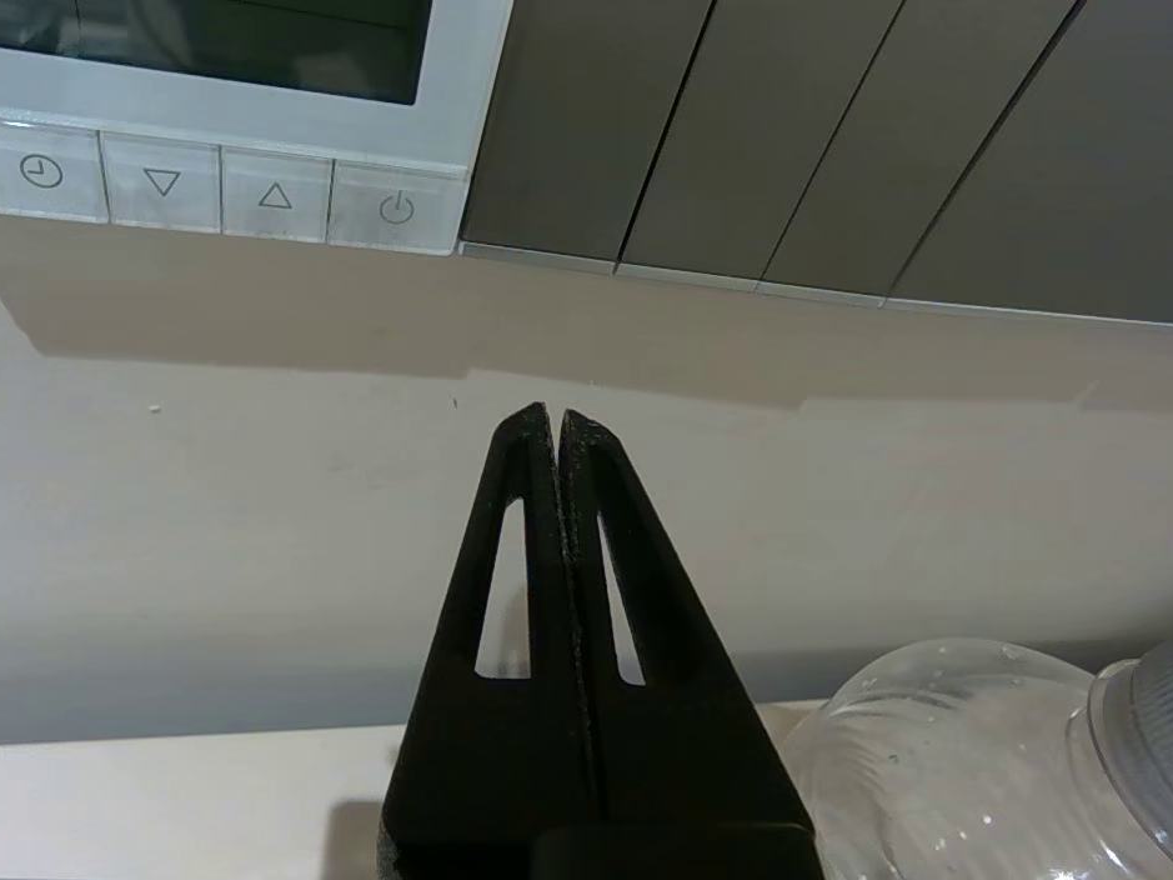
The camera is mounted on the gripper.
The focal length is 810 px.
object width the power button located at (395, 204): 13 millimeters
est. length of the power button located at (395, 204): 20 millimeters
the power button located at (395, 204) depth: 126 millimeters
